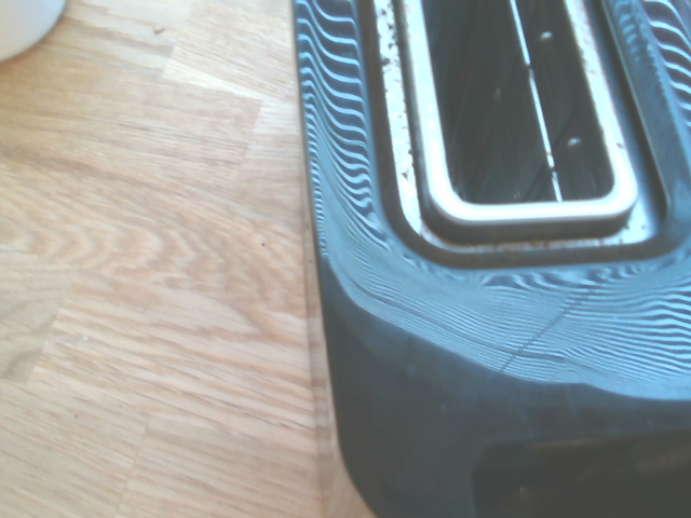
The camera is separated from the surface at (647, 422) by 98 millimetres.
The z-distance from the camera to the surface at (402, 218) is 114 millimetres.
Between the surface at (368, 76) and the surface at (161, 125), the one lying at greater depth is the surface at (161, 125).
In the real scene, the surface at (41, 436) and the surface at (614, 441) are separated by 213 millimetres, point to point.
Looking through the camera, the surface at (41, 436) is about 242 millimetres away.
